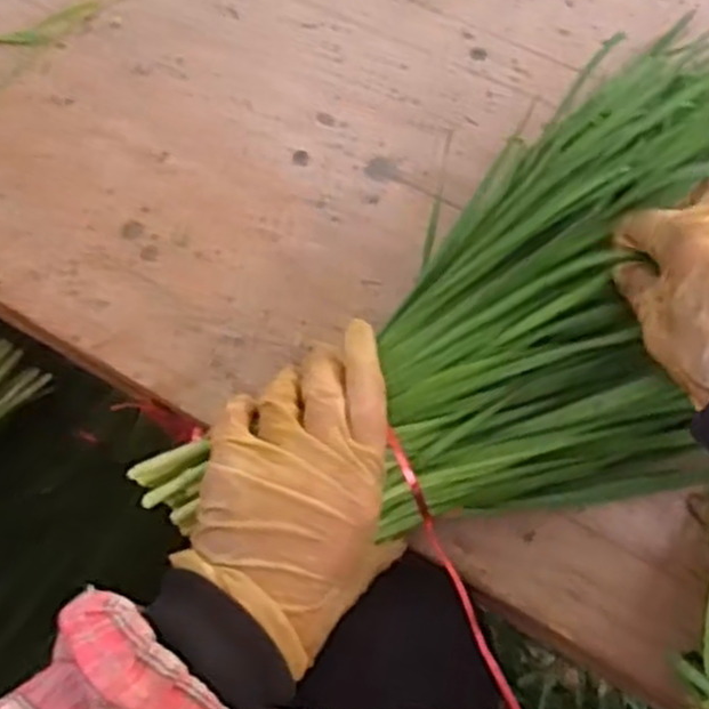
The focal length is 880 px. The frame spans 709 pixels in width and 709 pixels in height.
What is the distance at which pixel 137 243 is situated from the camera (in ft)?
1.892

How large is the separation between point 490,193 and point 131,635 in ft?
0.914

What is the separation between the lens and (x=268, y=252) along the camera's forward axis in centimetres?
56.4

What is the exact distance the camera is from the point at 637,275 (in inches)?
16.17

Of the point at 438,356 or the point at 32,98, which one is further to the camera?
the point at 32,98

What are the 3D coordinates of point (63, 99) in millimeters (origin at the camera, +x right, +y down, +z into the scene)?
(-200, -178, 633)

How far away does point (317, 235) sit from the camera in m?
0.566

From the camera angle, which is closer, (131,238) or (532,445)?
(532,445)

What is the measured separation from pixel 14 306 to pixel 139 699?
0.999ft

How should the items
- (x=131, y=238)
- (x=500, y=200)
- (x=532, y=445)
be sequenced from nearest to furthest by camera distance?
(x=532, y=445) < (x=500, y=200) < (x=131, y=238)

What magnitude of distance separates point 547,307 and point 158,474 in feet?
0.669

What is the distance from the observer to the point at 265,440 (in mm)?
406

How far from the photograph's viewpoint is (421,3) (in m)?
0.646

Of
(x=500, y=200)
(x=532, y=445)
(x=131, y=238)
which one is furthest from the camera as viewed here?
(x=131, y=238)

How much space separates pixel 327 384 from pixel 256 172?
0.737ft

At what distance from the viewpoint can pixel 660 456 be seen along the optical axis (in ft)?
1.481

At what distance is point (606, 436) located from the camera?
1.405 ft

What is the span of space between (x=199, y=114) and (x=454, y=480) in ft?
1.119

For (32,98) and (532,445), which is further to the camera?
(32,98)

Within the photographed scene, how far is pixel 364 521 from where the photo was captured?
15.50 inches

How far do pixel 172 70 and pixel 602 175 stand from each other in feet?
1.116

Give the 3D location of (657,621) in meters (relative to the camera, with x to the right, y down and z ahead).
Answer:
(0.158, 0.138, 0.444)

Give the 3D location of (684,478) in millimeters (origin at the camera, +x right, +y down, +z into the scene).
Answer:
(178, 67, 457)
